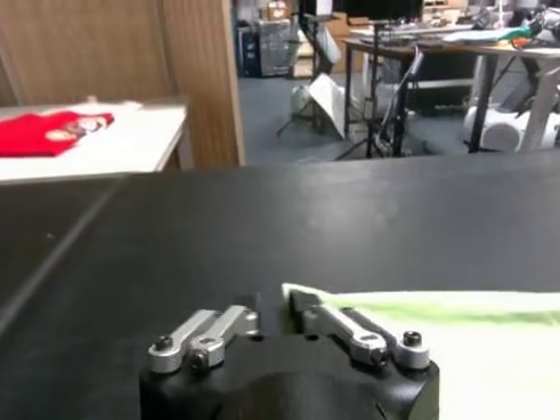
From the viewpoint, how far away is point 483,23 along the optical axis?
2.376 metres

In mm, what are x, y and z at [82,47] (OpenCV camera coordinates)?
(-610, -501, 1123)

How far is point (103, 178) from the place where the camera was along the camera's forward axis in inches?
20.01

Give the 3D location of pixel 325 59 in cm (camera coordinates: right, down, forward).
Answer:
(43.6, -144.2, 363.5)

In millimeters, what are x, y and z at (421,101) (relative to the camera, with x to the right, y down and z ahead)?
(1405, -1083, 3798)

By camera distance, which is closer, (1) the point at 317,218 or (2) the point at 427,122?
(1) the point at 317,218

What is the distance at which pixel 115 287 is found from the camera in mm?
302

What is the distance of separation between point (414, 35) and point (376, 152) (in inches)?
31.32

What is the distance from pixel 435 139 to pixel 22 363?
3.174 metres

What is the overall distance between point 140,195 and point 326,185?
0.228m

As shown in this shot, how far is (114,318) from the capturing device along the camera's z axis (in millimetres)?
270

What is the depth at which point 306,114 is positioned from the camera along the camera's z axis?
370.8cm

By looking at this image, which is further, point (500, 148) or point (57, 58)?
point (500, 148)

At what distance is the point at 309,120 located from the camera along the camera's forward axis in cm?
359.0

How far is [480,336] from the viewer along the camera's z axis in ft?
0.782

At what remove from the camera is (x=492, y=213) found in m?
0.387

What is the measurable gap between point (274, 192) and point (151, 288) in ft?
0.645

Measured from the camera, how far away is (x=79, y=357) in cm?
23.8

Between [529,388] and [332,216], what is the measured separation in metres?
0.225

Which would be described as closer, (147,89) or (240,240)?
(240,240)

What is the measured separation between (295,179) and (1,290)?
32.5 centimetres

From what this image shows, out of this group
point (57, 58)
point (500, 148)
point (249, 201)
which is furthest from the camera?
point (500, 148)

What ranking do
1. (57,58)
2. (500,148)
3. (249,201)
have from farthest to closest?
(500,148) > (57,58) > (249,201)
